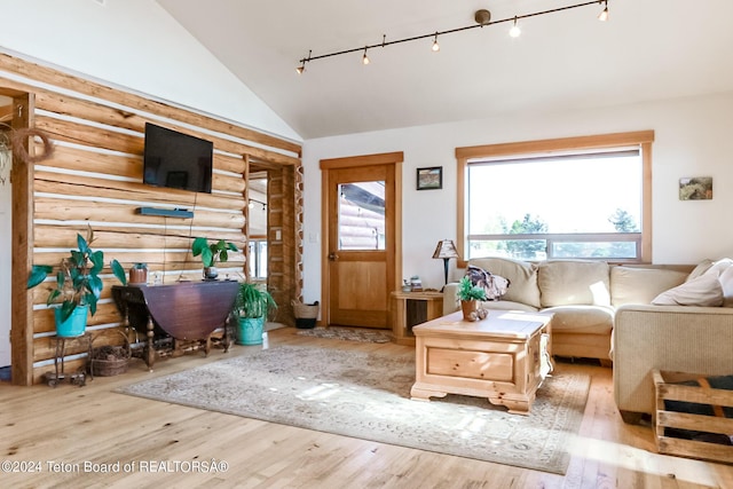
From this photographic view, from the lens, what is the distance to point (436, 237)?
525 cm

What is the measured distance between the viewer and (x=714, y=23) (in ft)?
11.6

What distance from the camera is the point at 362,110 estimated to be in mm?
5277

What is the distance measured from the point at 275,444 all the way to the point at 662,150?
4137 mm

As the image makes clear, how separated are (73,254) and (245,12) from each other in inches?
94.6

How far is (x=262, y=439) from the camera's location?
2.30 m

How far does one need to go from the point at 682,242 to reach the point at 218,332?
440cm

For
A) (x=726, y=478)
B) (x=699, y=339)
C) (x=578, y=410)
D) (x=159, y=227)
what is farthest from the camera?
(x=159, y=227)

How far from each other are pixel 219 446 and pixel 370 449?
2.26 feet

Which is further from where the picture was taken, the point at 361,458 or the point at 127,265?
the point at 127,265

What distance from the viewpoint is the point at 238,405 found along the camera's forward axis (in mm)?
2781

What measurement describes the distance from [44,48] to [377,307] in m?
3.88

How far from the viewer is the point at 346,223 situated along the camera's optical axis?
5855 mm

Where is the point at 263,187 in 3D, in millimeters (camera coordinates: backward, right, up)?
(-8156, -1719, 961)

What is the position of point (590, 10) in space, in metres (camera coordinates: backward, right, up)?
(-3.58, 1.65, 1.72)

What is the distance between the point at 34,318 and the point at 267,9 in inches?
116

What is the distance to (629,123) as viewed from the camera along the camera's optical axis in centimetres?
448

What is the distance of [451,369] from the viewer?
284 cm

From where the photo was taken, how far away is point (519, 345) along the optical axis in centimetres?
264

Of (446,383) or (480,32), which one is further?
(480,32)

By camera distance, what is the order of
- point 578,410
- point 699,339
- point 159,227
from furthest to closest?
point 159,227
point 578,410
point 699,339

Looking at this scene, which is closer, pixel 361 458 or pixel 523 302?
pixel 361 458

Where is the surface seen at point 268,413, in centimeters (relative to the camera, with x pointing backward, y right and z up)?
(-264, -53, -92)
